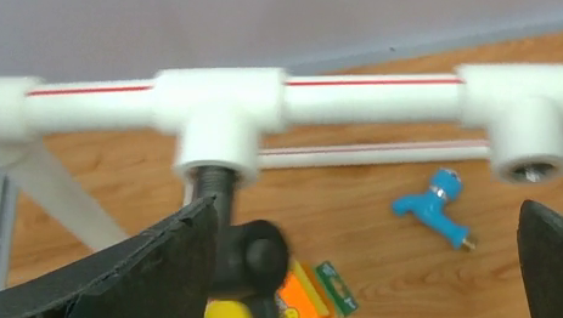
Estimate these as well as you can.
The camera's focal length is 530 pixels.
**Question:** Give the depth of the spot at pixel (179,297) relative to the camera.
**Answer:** 0.123 m

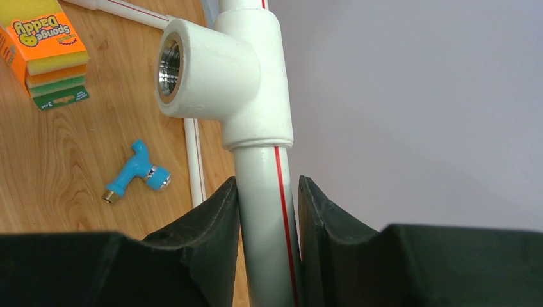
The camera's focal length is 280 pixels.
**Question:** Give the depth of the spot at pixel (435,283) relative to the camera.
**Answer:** 0.030 m

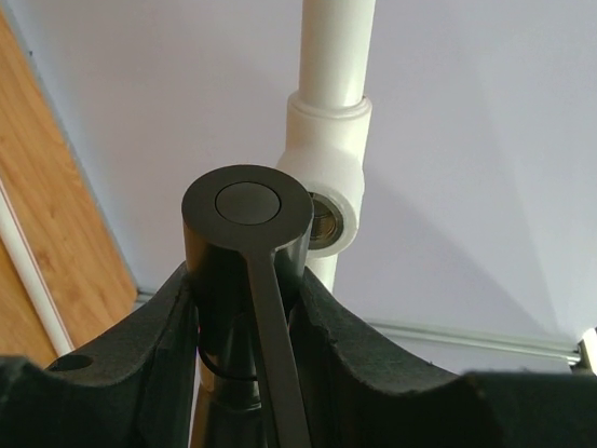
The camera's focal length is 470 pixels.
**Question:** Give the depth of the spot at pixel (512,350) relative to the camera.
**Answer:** 1.047 m

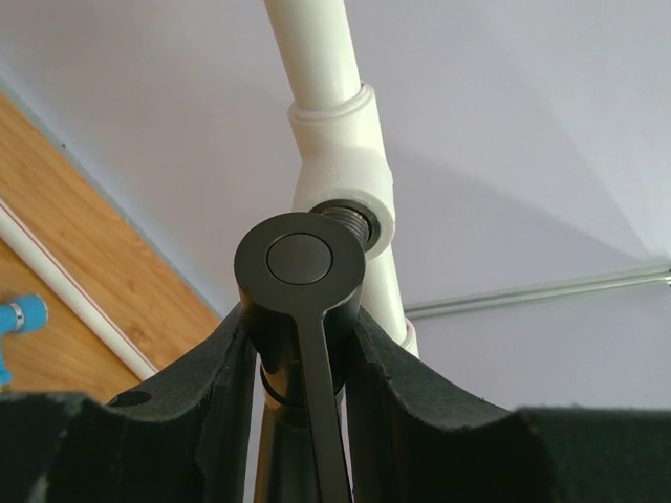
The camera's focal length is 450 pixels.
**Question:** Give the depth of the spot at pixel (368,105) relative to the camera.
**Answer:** 0.166 m

